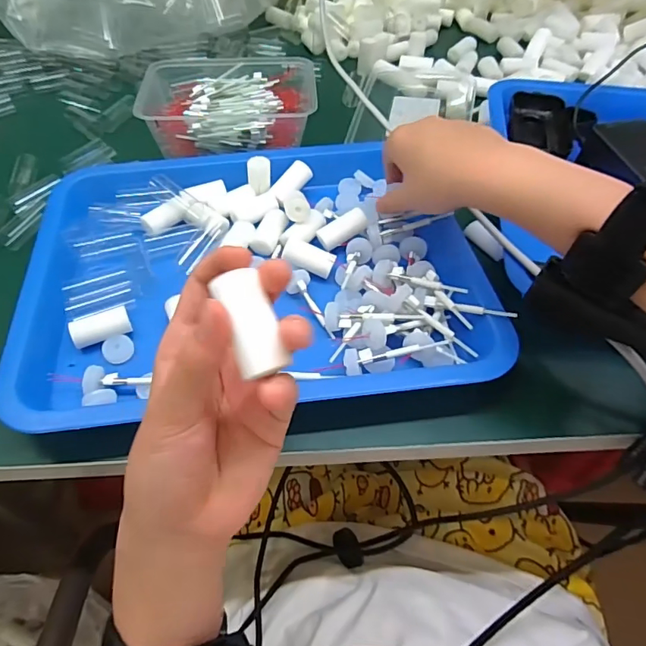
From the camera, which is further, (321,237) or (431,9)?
(431,9)

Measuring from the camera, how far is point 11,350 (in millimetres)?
290

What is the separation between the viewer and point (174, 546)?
211 millimetres

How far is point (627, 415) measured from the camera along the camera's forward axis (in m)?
0.327

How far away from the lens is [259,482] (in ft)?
0.716

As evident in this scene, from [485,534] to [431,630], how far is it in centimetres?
13.6

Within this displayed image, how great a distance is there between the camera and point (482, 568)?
0.453 metres

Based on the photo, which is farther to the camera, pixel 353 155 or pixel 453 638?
pixel 353 155

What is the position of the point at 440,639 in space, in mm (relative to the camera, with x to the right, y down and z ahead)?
(81, 224, 356)

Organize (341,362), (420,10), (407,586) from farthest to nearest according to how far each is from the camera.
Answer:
1. (420,10)
2. (407,586)
3. (341,362)

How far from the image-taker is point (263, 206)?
1.340 ft

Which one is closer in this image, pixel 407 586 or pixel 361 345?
pixel 361 345

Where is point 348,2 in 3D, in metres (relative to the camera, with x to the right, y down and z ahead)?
(0.032, -0.450, 0.666)

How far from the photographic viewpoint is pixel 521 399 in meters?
0.341

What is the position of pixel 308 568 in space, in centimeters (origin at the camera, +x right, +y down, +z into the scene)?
(-1.5, 21.7, 43.0)

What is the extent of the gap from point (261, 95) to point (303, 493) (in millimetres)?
409

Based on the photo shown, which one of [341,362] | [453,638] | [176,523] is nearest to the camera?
[176,523]

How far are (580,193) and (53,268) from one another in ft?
1.131

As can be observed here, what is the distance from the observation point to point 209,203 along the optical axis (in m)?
0.409

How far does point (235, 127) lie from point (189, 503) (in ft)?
1.191

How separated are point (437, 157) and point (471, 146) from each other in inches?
0.76

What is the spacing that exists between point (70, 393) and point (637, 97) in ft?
1.993

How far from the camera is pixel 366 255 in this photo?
383 millimetres
